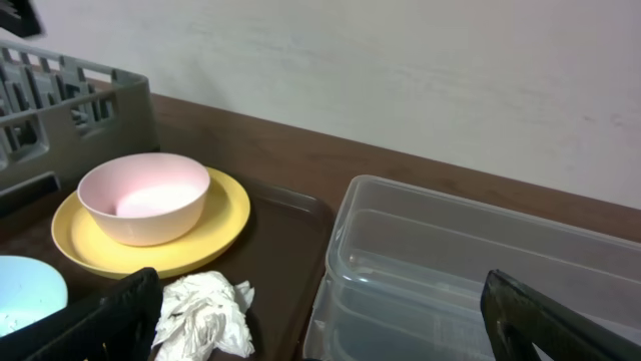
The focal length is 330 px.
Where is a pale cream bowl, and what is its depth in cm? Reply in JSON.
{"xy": [143, 191], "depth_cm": 36.1}
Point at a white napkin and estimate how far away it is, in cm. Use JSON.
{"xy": [201, 325], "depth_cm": 22.7}
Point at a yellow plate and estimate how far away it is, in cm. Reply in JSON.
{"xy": [110, 259], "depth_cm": 29.0}
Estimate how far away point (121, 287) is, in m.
0.079
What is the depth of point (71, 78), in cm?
48.2
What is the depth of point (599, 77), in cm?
47.2
